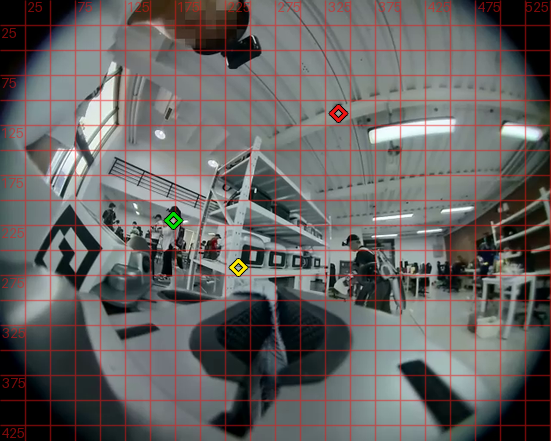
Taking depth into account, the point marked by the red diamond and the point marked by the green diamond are 3.22 m apart.
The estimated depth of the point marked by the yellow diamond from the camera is 0.85 m.
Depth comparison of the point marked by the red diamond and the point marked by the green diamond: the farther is the point marked by the green diamond.
